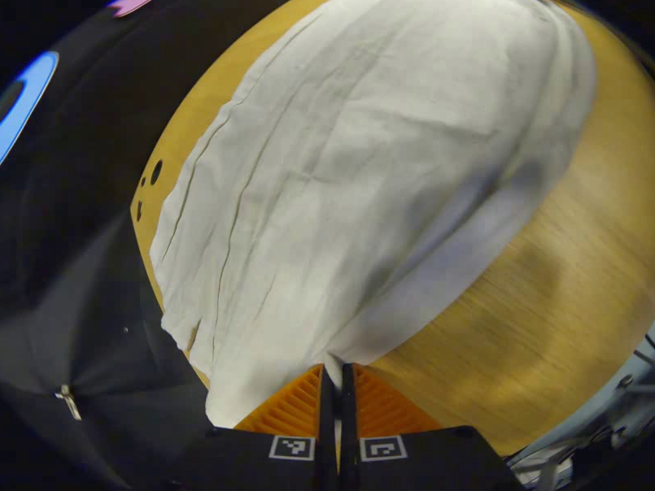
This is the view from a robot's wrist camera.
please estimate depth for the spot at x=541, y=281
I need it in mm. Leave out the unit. 97
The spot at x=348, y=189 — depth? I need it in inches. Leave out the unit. 6.2
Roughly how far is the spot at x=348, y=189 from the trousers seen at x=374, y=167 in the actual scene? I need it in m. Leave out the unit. 0.022
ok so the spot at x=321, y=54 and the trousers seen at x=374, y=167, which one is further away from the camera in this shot spot at x=321, y=54
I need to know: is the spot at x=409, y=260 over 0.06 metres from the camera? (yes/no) Yes
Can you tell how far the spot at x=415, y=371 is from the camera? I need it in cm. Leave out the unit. 12.4
